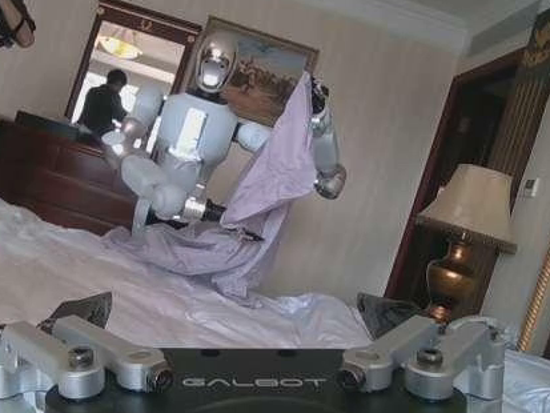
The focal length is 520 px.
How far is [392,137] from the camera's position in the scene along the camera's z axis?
3.780 m

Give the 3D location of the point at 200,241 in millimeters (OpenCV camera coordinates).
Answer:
(-213, 99, 1469)

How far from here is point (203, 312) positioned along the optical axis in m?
1.229

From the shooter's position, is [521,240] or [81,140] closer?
[521,240]

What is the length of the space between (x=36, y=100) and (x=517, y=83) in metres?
2.997

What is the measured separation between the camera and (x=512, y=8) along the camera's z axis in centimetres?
323.3

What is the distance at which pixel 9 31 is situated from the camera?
1978mm

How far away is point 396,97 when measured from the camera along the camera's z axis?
3768mm

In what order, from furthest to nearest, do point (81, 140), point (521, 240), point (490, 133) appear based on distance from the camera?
point (490, 133) → point (81, 140) → point (521, 240)

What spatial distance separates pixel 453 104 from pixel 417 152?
0.398 m

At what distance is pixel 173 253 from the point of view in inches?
56.91

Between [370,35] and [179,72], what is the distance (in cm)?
137.8

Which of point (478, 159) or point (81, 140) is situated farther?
point (478, 159)

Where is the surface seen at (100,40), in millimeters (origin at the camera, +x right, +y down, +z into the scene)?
(-1205, -1150, 3439)

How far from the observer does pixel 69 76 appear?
11.391 ft

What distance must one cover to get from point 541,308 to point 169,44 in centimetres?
267.6

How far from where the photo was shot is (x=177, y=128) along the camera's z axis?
6.166 feet

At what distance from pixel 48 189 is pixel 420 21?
2778 mm

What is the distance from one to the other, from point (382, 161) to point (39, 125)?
232.2cm

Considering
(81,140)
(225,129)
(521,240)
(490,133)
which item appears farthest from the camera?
(490,133)

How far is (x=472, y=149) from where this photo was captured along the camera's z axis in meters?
3.707

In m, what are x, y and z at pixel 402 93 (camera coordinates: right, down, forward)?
(0.890, -0.798, 3.772)

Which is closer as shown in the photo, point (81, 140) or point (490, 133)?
point (81, 140)
